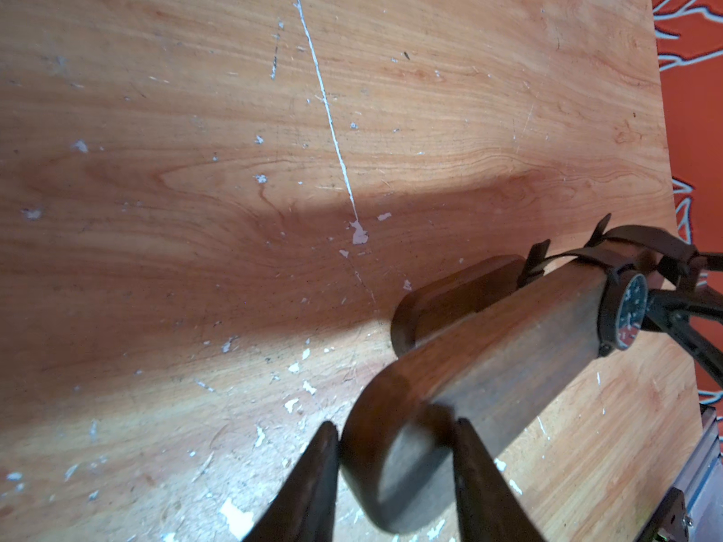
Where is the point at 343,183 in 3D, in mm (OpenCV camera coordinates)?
(-10, -50, 185)

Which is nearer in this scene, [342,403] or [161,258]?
[161,258]

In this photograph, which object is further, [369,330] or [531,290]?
[369,330]

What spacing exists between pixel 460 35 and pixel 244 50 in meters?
0.165

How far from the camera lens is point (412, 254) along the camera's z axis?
20.8 centimetres

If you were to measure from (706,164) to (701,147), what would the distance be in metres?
0.026

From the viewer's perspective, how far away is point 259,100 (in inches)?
6.46

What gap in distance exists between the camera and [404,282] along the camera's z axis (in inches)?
8.09

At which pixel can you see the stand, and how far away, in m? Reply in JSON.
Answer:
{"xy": [509, 347], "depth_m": 0.107}

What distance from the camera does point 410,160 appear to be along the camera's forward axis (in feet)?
0.677

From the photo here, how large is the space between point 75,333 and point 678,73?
0.738m

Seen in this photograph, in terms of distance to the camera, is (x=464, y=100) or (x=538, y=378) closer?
(x=538, y=378)

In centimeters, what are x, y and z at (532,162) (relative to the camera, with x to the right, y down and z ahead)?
(16.3, -9.6, 26.8)

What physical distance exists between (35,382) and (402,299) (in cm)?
17.1

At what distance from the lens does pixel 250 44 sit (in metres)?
0.162

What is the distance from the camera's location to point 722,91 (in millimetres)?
386

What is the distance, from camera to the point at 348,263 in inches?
7.38

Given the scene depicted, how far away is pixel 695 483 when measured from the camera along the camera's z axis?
395 mm
